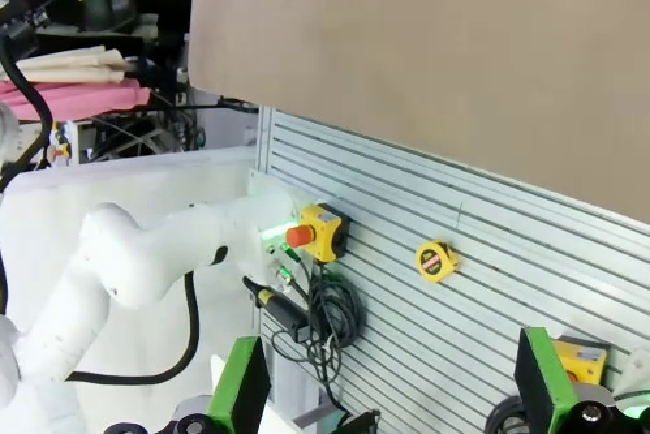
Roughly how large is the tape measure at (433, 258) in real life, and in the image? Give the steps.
Physical size ≈ 5.9 cm
Edges: (424, 243), (446, 277)
Size in the image = √((446 − 424)² + (277 − 243)²) = 40 px
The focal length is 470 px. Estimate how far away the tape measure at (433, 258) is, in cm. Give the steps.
Distance = focal length × physical size / size in the image = 470 × 5.9 / 40 = 69.3 cm
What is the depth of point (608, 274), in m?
0.53
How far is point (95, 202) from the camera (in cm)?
160.6
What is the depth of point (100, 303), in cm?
65.5
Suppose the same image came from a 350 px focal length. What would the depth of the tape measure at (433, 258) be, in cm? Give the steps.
Distance = focal length × physical size / size in the image = 350 × 5.9 / 40 = 51.6 cm
